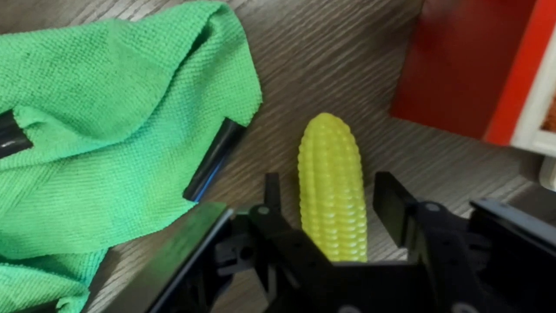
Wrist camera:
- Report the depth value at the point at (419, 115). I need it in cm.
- 13 cm
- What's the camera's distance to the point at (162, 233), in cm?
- 19 cm
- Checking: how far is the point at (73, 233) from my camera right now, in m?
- 0.17 m
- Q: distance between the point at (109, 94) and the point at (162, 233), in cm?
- 8 cm
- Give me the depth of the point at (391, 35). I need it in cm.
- 16 cm
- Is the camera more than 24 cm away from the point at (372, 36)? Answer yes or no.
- no
